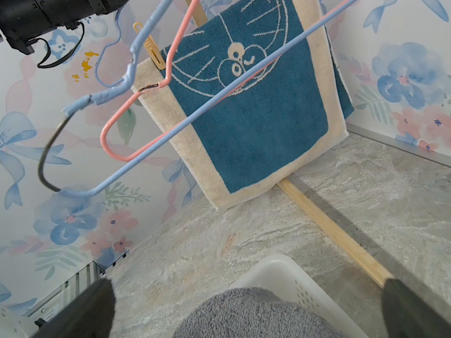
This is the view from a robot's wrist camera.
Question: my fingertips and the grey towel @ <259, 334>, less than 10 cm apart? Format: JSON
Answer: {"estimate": false}

